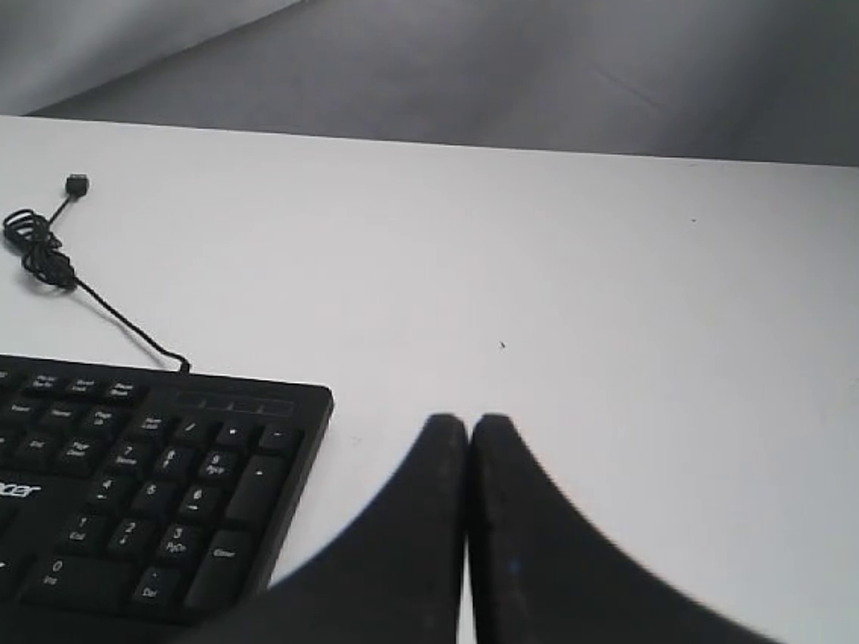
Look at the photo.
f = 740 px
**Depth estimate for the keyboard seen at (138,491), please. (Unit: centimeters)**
31.3

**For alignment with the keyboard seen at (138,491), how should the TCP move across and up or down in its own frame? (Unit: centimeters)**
left 13.3, down 11.1

